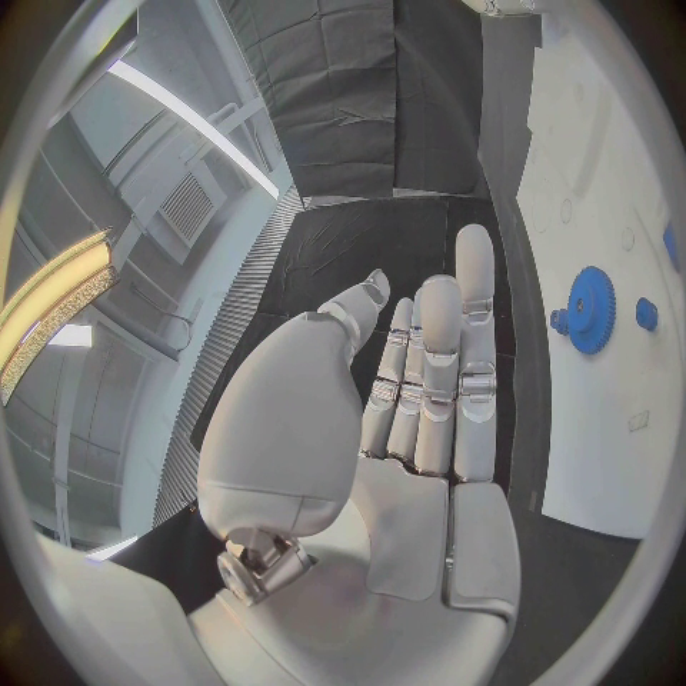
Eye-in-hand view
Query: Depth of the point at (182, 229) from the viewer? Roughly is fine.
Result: ~1.42 m.
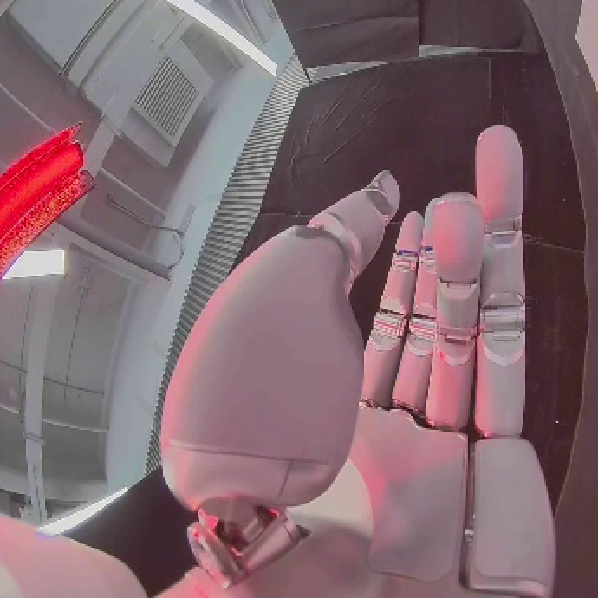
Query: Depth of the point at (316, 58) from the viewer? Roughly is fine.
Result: ~1.10 m.
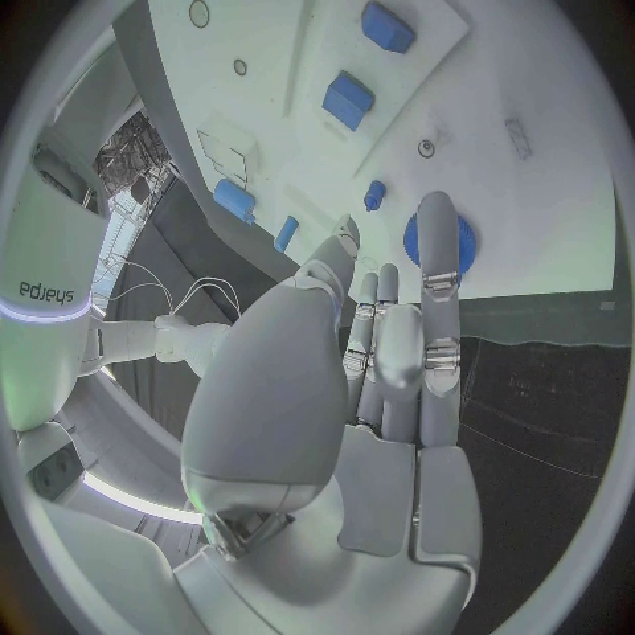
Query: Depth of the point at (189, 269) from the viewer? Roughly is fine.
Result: ~1.16 m.
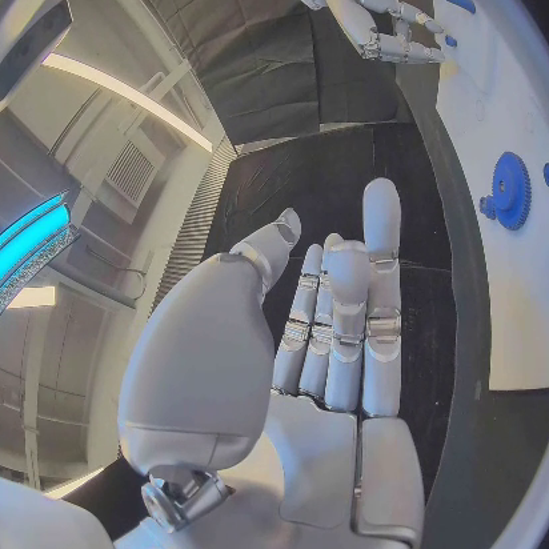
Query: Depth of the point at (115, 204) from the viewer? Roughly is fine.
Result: ~1.46 m.
